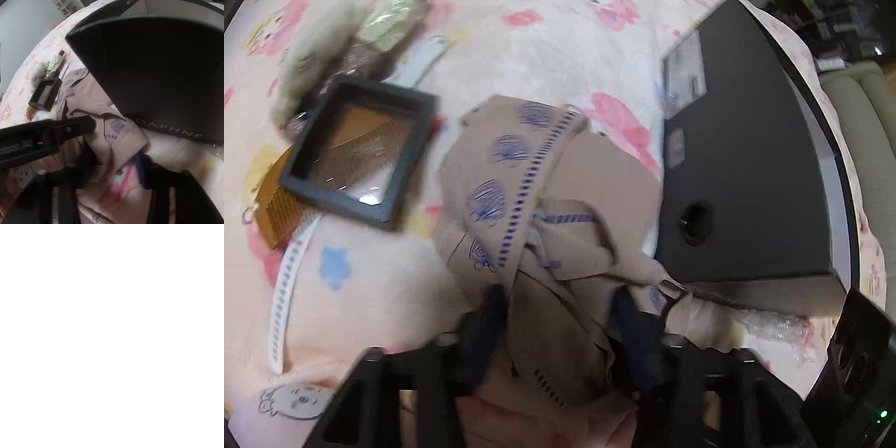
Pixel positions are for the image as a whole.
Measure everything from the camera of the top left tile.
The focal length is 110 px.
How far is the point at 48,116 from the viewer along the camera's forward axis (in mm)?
164

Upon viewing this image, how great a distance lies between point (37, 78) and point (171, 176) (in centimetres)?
30.0

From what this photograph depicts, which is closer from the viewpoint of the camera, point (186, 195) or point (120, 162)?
point (186, 195)

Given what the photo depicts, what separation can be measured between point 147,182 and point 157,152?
0.033 meters

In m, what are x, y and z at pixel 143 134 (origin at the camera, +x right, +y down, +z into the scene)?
(0.031, 0.022, 0.100)

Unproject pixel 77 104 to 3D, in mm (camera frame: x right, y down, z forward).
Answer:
(-44, -10, 131)

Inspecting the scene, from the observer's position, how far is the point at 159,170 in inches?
2.81

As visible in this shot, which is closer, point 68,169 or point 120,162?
point 68,169

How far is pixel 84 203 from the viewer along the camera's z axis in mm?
87

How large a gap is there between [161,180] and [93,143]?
73 millimetres

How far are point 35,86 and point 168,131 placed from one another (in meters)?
0.288

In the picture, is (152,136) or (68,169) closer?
(68,169)

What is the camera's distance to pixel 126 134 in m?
0.102

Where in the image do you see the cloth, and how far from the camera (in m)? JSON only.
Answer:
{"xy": [108, 120], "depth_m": 0.114}

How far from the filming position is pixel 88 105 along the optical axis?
127 millimetres

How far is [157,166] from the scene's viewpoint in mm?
76

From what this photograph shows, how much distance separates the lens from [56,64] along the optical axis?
0.730ft

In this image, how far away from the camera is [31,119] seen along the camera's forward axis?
0.186m
